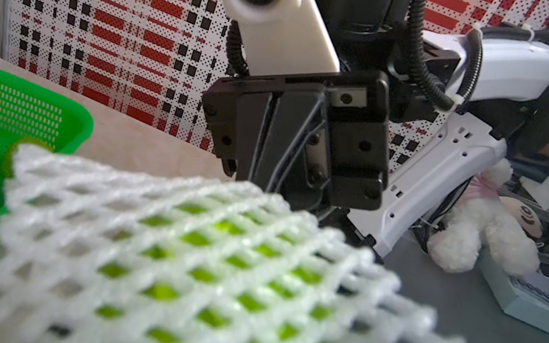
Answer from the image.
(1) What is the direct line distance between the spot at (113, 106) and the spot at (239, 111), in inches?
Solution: around 27.9 inches
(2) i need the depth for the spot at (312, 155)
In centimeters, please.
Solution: around 19.1 centimeters
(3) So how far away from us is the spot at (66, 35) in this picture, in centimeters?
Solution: around 69.9 centimeters
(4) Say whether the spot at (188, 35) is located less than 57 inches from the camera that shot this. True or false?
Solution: true
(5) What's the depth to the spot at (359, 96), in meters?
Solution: around 0.189 meters
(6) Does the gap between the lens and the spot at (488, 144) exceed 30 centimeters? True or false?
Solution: true
